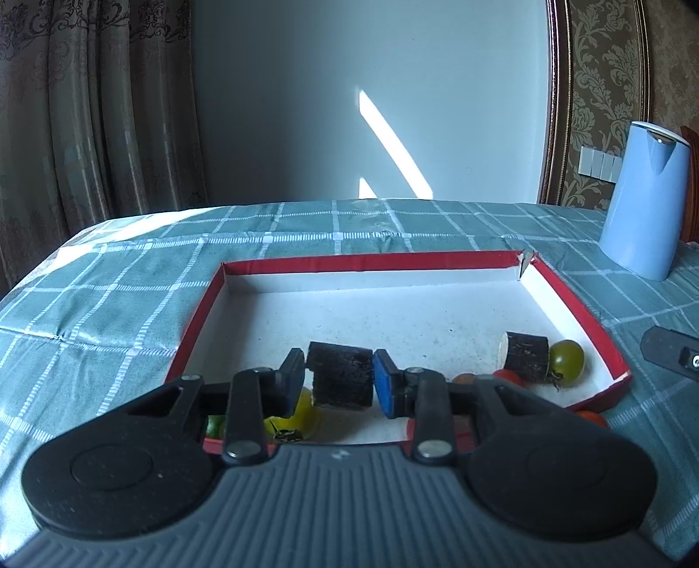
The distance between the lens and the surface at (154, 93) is 84.0 cm.
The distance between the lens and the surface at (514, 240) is 41.4 cm.
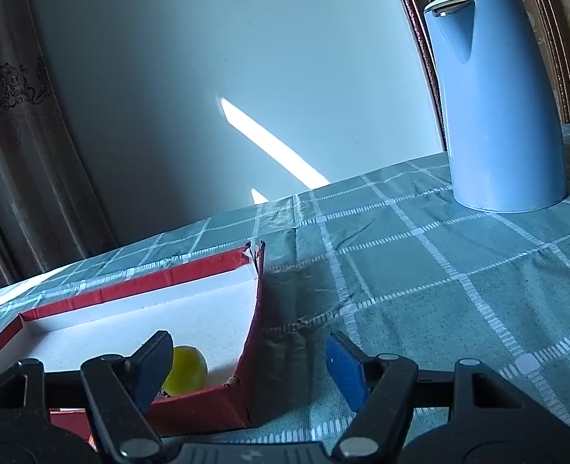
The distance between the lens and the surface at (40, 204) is 110.6 cm.
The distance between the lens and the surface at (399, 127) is 96.5 cm.
